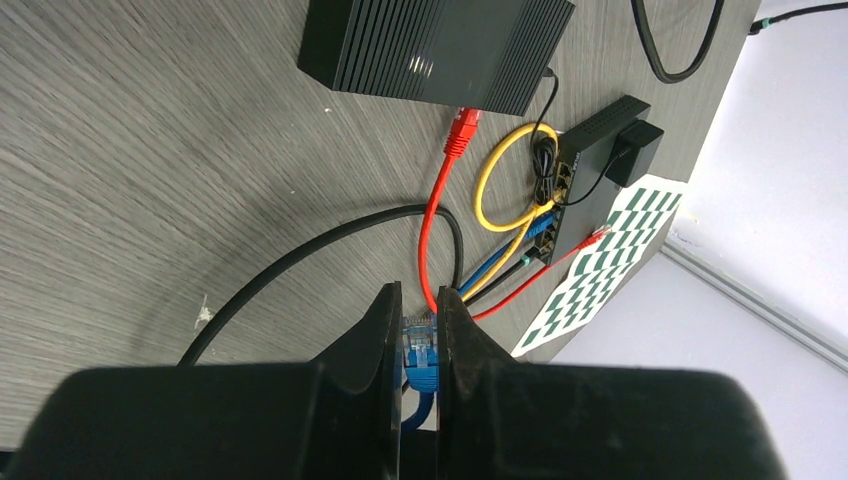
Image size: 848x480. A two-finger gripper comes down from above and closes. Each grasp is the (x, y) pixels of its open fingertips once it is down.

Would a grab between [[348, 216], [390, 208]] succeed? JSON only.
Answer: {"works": false, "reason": "too_narrow"}

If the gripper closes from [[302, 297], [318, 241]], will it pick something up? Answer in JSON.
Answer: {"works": false, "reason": "misses"}

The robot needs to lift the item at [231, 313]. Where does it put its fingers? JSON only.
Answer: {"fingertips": [[365, 233], [375, 190]]}

